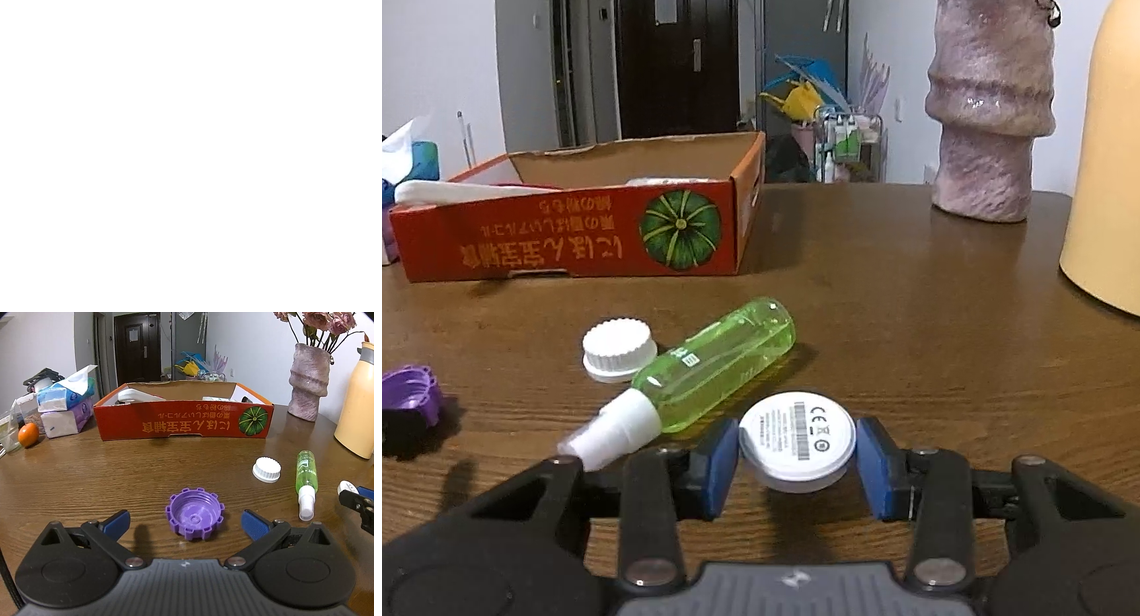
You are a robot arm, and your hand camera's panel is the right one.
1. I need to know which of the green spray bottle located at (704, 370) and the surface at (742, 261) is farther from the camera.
the surface at (742, 261)
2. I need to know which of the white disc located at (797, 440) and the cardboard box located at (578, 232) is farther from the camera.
the cardboard box
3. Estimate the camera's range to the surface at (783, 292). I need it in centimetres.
approximately 33.1 centimetres
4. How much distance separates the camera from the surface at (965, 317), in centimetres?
approximately 29.2 centimetres
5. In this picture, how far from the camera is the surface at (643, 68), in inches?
approximately 166.6 inches
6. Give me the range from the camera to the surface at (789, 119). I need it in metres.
approximately 2.604 metres
